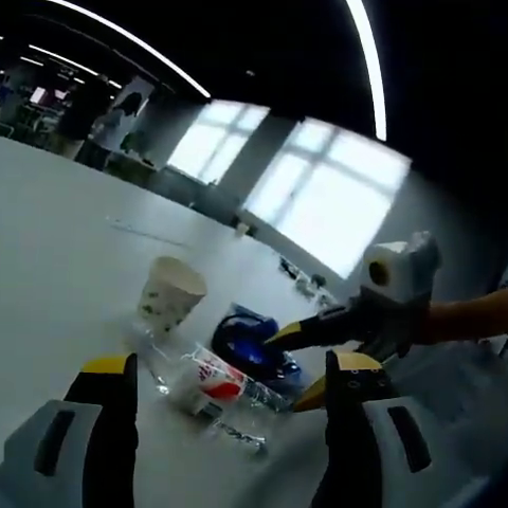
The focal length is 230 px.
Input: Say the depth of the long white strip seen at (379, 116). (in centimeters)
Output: About 159.0 cm.
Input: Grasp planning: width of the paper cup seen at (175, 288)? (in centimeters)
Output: About 5.5 cm.
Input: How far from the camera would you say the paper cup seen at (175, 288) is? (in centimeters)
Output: About 21.2 cm.
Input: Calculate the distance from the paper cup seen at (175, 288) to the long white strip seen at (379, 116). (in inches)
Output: About 105.4 in.
